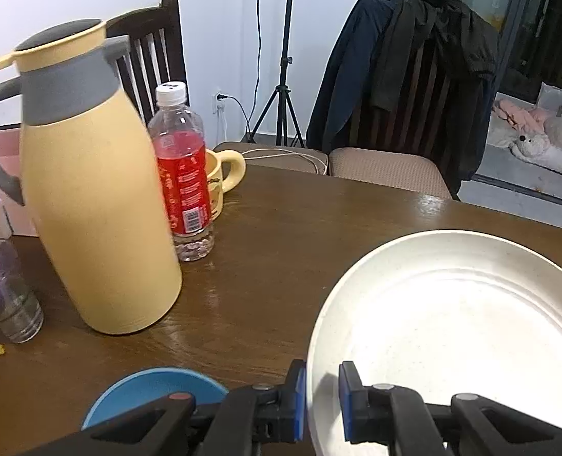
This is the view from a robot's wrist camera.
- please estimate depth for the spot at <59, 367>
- Roughly 36.0 cm
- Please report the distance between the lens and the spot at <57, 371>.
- Roughly 35.5 cm
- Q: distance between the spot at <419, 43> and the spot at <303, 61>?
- Roughly 66.4 cm
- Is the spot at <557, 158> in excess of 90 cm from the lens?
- Yep
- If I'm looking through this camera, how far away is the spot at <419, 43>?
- Roughly 98.3 cm
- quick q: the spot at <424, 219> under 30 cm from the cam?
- Nope
